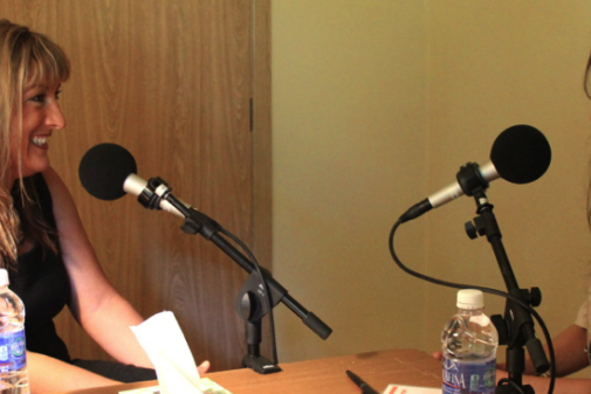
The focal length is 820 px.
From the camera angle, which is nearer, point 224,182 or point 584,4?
point 584,4

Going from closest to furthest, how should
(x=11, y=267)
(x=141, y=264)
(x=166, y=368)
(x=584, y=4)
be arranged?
(x=166, y=368) < (x=11, y=267) < (x=584, y=4) < (x=141, y=264)

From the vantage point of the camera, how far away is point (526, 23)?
8.56ft

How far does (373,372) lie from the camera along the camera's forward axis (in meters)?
1.43

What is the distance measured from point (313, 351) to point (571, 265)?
3.46ft

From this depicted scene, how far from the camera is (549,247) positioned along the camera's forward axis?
2555 millimetres

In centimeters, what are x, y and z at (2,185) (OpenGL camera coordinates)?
(-59, 2, -169)

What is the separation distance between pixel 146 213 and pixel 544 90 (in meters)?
1.37

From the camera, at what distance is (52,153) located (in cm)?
270

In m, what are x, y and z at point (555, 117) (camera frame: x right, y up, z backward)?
(0.79, 0.24, -2.49)

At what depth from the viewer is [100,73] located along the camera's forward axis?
2.74 meters

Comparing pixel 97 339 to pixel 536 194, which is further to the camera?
pixel 536 194

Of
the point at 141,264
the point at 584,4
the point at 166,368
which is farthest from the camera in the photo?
the point at 141,264

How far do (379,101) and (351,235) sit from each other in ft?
1.71

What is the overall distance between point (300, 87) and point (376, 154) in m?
0.40

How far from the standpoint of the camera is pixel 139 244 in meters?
2.83

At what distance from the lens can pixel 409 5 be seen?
3.13 meters

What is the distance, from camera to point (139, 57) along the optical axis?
278 cm

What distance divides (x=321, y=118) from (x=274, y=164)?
0.25 meters

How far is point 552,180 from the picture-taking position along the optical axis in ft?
8.28

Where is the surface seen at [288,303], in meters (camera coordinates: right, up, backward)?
(-0.01, -0.18, -1.38)

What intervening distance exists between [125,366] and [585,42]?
156 centimetres

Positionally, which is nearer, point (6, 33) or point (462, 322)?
point (462, 322)
